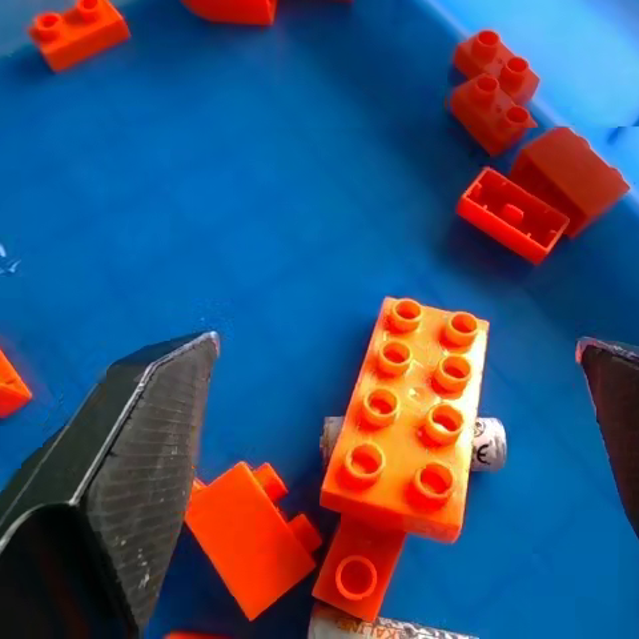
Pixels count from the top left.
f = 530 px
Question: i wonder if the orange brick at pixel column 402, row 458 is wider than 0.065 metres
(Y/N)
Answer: N

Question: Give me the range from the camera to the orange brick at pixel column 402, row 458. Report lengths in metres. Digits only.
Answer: 0.114

